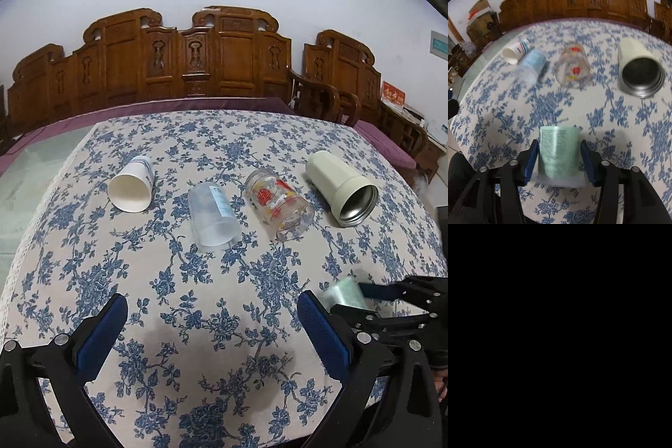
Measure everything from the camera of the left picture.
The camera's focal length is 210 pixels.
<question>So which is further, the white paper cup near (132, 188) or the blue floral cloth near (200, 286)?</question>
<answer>the white paper cup</answer>
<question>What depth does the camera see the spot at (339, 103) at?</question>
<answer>69.1 cm</answer>
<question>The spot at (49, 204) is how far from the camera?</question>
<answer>32.0 cm</answer>
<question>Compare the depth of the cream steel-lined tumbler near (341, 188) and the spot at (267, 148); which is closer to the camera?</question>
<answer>the cream steel-lined tumbler near (341, 188)</answer>
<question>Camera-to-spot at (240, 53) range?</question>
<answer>98.2 cm</answer>
